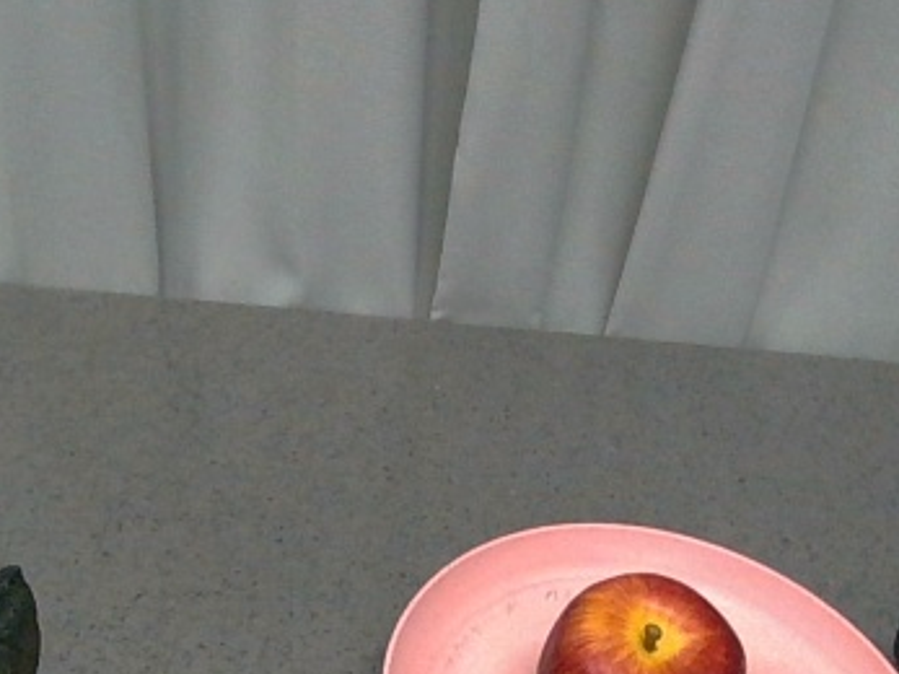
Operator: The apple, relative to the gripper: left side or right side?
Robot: Right
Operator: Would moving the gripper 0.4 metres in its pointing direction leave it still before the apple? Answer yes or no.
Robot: No
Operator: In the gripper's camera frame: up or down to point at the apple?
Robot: Down
